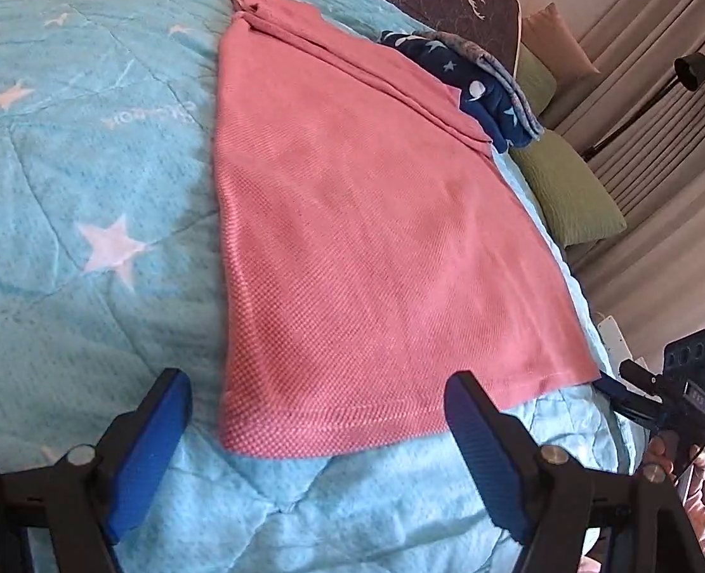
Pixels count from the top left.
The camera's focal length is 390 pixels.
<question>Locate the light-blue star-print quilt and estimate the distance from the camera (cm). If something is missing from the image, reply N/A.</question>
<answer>(x=16, y=205), 9.5 centimetres</answer>
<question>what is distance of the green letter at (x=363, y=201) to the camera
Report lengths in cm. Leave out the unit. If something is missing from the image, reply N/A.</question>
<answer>N/A</answer>
